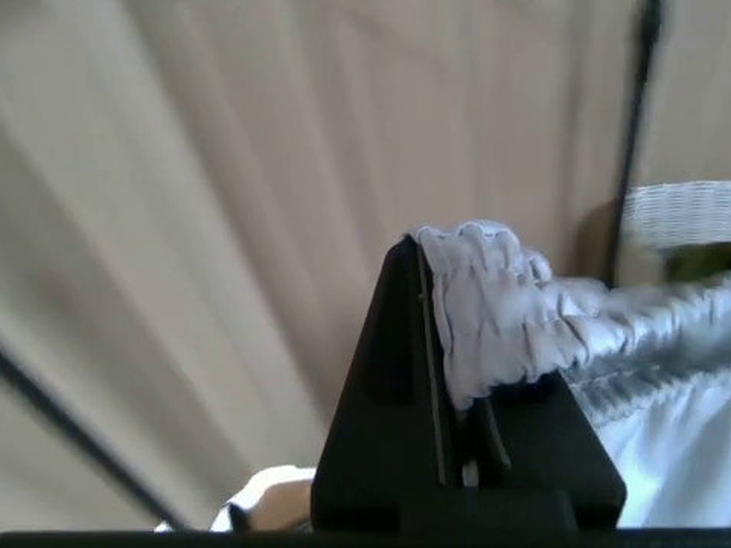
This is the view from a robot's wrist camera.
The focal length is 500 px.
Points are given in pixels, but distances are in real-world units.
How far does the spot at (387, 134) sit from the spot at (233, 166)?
18.3 cm
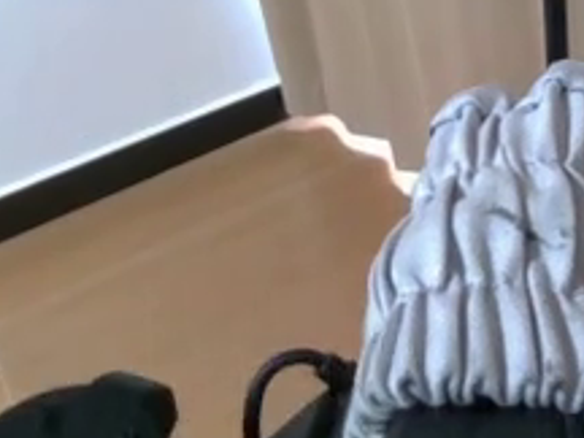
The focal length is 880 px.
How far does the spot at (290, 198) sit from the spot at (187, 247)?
21.9 cm
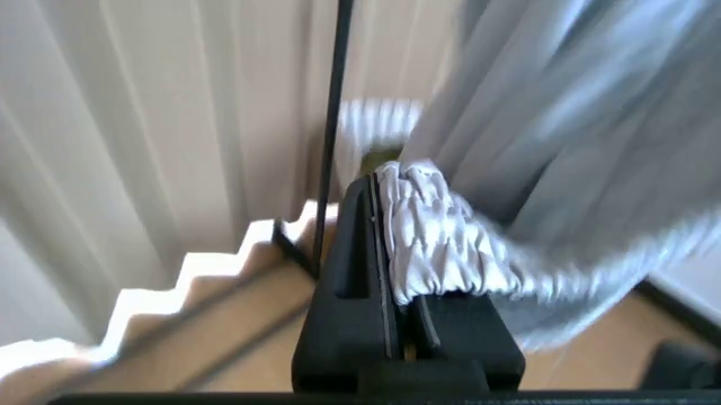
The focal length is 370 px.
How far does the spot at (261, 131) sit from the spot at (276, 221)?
29.7 cm
